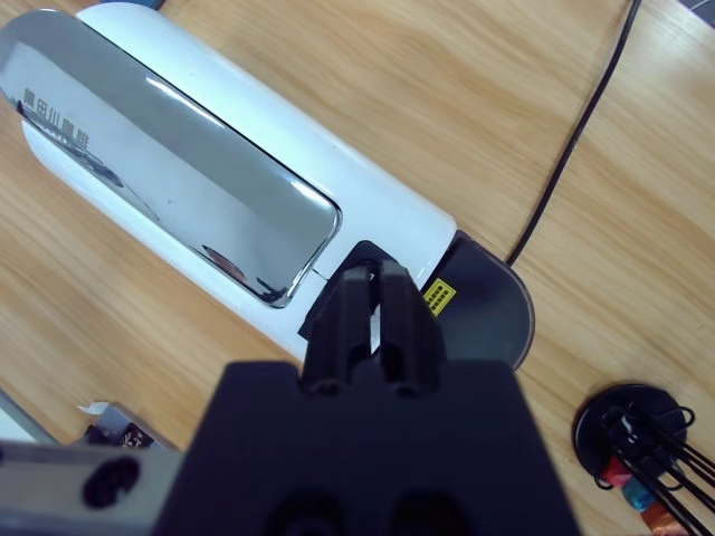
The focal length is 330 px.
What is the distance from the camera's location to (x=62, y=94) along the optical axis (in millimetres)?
134

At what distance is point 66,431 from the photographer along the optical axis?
0.413m

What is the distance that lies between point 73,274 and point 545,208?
0.532 meters

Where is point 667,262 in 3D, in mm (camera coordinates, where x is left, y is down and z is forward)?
(-293, -21, 319)

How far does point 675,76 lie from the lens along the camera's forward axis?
0.984 ft

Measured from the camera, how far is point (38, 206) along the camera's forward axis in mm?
386

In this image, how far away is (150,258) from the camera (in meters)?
0.377

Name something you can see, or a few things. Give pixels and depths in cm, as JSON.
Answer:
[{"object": "silver lid", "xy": [168, 168], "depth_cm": 13.3}, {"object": "grey tank cover", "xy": [491, 318], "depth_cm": 17.6}, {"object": "black capsule stand", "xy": [637, 446], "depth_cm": 32.3}]

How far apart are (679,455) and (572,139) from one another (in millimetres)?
317

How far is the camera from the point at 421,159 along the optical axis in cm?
33.5

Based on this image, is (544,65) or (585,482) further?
(585,482)

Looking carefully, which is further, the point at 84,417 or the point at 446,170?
the point at 84,417

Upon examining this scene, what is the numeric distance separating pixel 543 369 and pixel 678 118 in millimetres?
272

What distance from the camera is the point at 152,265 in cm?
37.7

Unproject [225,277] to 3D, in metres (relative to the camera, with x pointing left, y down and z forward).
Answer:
(0.059, -0.003, 0.139)

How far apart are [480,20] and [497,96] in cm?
7.4

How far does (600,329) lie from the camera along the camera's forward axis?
33.3 cm

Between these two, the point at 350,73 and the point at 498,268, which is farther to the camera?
the point at 350,73
